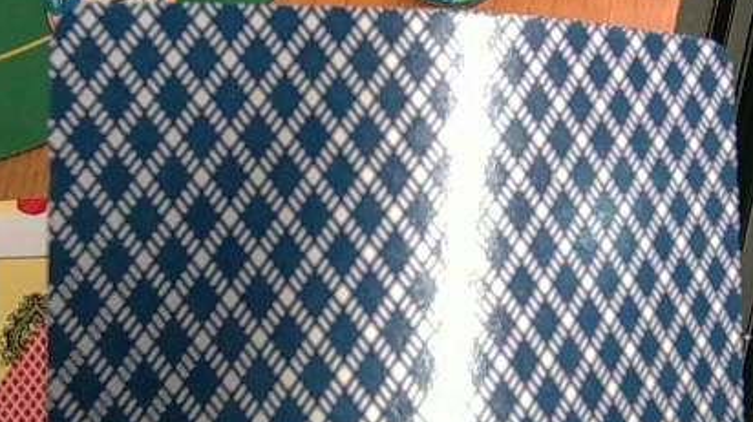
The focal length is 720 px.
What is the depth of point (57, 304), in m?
0.057
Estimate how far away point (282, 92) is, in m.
0.061
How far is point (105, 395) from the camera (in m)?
0.055
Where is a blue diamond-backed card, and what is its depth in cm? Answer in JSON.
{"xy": [395, 338], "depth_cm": 5.9}
